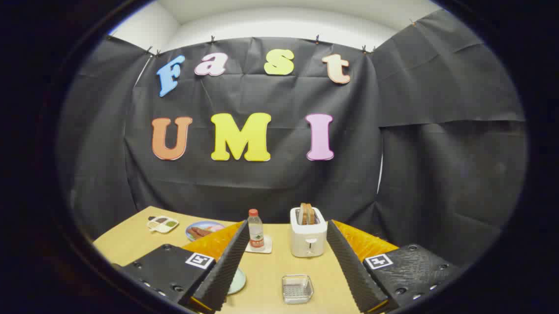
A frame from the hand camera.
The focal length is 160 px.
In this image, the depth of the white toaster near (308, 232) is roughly 44 cm.
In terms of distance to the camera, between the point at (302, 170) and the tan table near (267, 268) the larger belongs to the point at (302, 170).
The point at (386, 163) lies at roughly 79 cm from the camera.
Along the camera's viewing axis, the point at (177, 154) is 84 cm out.
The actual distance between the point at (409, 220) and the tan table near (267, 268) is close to 72 cm.
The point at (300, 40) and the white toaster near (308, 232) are 132 cm apart.
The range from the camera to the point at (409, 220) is 54 cm.
